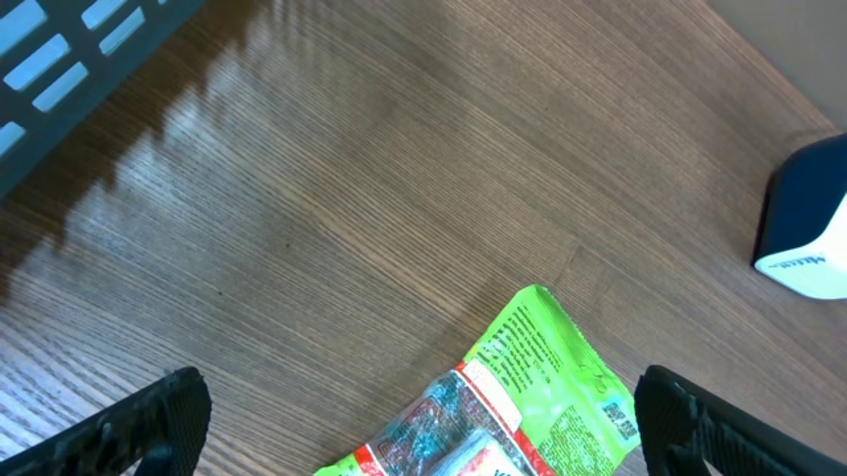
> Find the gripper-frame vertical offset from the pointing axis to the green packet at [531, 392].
5.0 inches down.
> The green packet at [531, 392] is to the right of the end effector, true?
Yes.
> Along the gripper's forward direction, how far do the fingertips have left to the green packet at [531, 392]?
4.8 inches.
